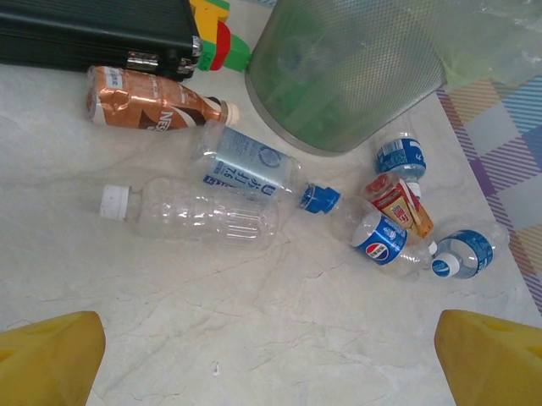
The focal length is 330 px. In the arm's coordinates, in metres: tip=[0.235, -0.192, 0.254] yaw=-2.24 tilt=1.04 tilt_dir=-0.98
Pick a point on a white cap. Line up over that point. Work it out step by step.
White cap: pixel (113, 206)
Spot straight below the gripper: (134, 369)
Error right in the image ≈ -0.045 m
Error up in the image ≈ 0.120 m
Image right, in the arm's axes = (cos(yaw), sin(yaw)) = (cos(-2.24), sin(-2.24)) = (-0.620, -0.784)
Image up, in the arm's axes = (-sin(yaw), cos(yaw)) = (0.784, -0.620)
Move = error right × image right + error up × image up = -0.045 × (-0.620, -0.784) + 0.120 × (0.784, -0.620) = (0.122, -0.039) m
Target = tip + move = (0.235, -0.192) + (0.122, -0.039) = (0.357, -0.231) m
Length of the move = √(0.122² + (-0.039)²) = 0.128 m
Lined up before the move (within 0.02 m)? 0.128 ≥ 0.02, so no
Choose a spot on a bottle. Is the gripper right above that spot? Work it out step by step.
Bottle: pixel (172, 209)
Spot straight below the gripper: (134, 369)
Error right in the image ≈ 0.001 m
Error up in the image ≈ 0.123 m
Image right, in the arm's axes = (cos(yaw), sin(yaw)) = (cos(-2.24), sin(-2.24)) = (-0.620, -0.784)
Image up, in the arm's axes = (-sin(yaw), cos(yaw)) = (0.784, -0.620)
Move = error right × image right + error up × image up = 0.001 × (-0.620, -0.784) + 0.123 × (0.784, -0.620) = (0.096, -0.077) m
Target = tip + move = (0.235, -0.192) + (0.096, -0.077) = (0.331, -0.269) m
Length of the move = √(0.096² + (-0.077)²) = 0.123 m
Lined up (within 0.02 m)? 0.123 ≥ 0.02, so no
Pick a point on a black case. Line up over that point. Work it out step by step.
Black case: pixel (147, 35)
Spot straight below the gripper: (134, 369)
Error right in the image ≈ -0.055 m, ignoring height (the point only appears right of the landing spot because of the viewpoint)
Error up in the image ≈ 0.305 m
Image right, in the arm's axes = (cos(yaw), sin(yaw)) = (cos(-2.24), sin(-2.24)) = (-0.620, -0.784)
Image up, in the arm's axes = (-sin(yaw), cos(yaw)) = (0.784, -0.620)
Move = error right × image right + error up × image up = -0.055 × (-0.620, -0.784) + 0.305 × (0.784, -0.620) = (0.273, -0.146) m
Target = tip + move = (0.235, -0.192) + (0.273, -0.146) = (0.508, -0.338) m
Length of the move = √(0.273² + (-0.146)²) = 0.310 m
Lined up before the move (within 0.02 m)? 0.310 ≥ 0.02, so no
